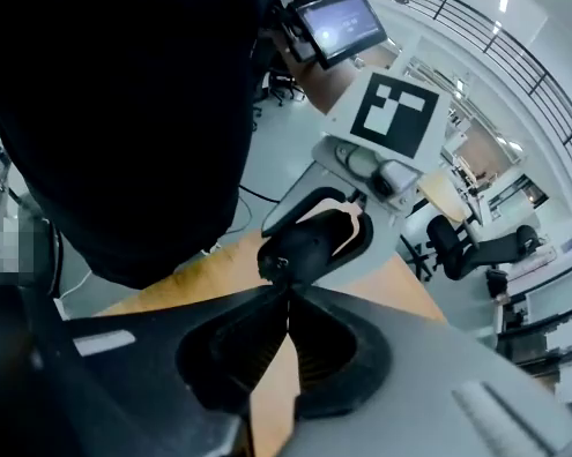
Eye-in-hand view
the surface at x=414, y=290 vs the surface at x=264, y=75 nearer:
the surface at x=414, y=290
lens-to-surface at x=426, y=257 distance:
1.44 m
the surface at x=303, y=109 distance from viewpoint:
2.57 m
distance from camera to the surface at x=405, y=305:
0.52 m
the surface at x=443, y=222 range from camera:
1.30 m
